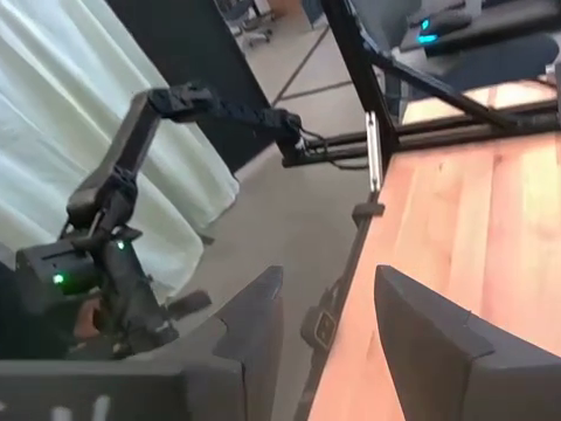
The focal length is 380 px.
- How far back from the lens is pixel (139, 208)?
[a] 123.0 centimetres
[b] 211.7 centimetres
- b
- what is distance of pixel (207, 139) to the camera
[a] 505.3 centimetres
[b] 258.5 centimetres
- b
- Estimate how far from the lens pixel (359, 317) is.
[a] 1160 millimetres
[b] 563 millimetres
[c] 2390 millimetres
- b
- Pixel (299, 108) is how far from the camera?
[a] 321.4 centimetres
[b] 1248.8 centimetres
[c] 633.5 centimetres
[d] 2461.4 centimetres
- a
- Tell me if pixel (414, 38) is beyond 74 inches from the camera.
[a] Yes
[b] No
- b
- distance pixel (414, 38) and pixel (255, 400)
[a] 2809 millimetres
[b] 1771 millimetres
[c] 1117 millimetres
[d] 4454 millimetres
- c
